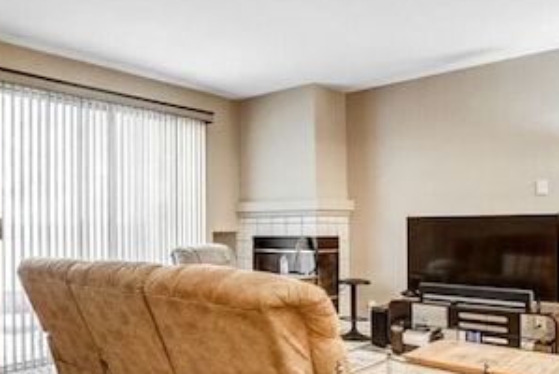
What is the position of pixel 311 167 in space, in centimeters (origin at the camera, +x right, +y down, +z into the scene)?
(28, -19, 575)

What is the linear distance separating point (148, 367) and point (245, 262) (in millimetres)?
3962

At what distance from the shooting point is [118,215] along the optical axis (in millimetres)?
4803

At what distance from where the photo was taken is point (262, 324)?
5.86 feet

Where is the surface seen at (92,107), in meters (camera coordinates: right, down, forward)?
(-1.68, -0.71, 4.66)

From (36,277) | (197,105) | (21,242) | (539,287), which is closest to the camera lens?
(36,277)

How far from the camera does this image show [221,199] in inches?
240

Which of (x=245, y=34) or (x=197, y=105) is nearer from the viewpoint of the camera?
(x=245, y=34)

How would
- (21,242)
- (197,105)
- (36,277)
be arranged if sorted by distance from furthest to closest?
(197,105) > (21,242) > (36,277)

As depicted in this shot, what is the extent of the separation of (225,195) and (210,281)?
4286mm

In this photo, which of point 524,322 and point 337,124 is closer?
point 524,322

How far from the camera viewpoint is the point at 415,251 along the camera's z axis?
5.46 m

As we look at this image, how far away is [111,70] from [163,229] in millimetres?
1613

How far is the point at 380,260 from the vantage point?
5.91 m

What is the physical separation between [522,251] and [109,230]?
352cm

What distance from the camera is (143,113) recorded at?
515 cm

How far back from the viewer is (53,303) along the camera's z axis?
104 inches

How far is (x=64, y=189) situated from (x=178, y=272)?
2.73m

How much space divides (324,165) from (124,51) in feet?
7.85

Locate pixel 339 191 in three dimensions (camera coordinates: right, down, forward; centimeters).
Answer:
(59, 7, 599)

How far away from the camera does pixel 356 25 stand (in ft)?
13.9

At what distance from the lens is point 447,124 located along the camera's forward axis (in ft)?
18.3

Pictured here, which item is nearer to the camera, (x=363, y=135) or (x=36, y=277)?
(x=36, y=277)
